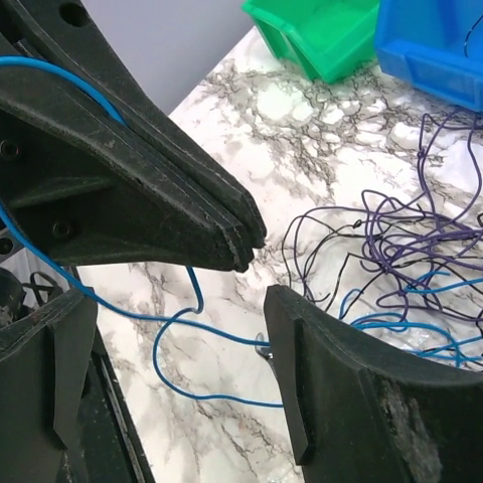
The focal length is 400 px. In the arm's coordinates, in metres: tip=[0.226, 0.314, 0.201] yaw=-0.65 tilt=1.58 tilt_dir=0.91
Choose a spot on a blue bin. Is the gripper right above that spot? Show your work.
Blue bin: pixel (420, 40)
Going straight down, the gripper lands at: (179, 295)
Offset right in the picture ~ 0.161 m
Offset up in the picture ~ 0.283 m
Picture right, in the arm's axes = (cos(yaw), sin(yaw)) = (cos(-0.65), sin(-0.65)) = (0.796, -0.605)
Picture up, in the arm's axes = (-sin(yaw), cos(yaw)) = (0.605, 0.796)
Move = offset right * picture right + offset up * picture up = 0.161 * (0.796, -0.605) + 0.283 * (0.605, 0.796) = (0.299, 0.128) m
Target = tip + move = (0.226, 0.314) + (0.299, 0.128) = (0.525, 0.442) m
Distance to move = sqrt(0.299**2 + 0.128**2) = 0.325 m
Lined up (within 0.02 m)? 0.325 >= 0.02, so no
